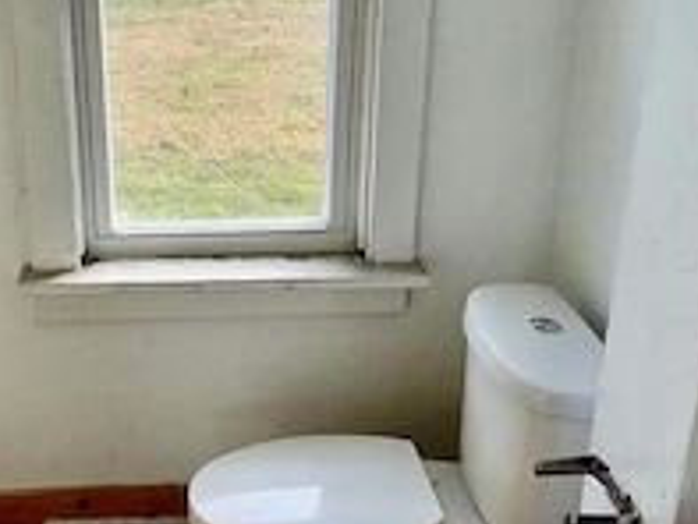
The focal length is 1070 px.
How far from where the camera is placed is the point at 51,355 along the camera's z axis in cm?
207

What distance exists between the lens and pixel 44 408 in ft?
6.92

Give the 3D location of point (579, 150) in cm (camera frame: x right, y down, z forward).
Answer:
(40, -20, 201)

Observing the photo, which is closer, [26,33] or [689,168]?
[689,168]

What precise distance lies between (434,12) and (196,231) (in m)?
0.61

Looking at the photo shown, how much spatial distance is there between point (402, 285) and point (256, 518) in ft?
1.88

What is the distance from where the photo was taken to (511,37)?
79.0 inches

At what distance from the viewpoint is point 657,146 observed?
118 centimetres

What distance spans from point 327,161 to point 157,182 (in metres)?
0.34

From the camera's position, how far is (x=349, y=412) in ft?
7.23

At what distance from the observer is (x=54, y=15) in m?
1.83

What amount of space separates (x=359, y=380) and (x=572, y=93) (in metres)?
0.68

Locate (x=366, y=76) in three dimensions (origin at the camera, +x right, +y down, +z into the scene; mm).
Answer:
(23, -337, 2007)

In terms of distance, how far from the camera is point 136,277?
201 centimetres

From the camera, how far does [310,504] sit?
69.7 inches

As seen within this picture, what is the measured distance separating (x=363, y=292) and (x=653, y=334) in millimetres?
965

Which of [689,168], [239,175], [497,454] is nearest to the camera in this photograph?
[689,168]

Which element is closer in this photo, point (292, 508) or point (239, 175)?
point (292, 508)

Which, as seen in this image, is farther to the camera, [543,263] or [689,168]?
[543,263]

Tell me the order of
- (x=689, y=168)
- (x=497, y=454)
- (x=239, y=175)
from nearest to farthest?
(x=689, y=168) → (x=497, y=454) → (x=239, y=175)

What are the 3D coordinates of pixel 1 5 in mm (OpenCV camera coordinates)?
(-608, -445, 1828)

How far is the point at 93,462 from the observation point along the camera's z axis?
2.17 m

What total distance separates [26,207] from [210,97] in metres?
0.41
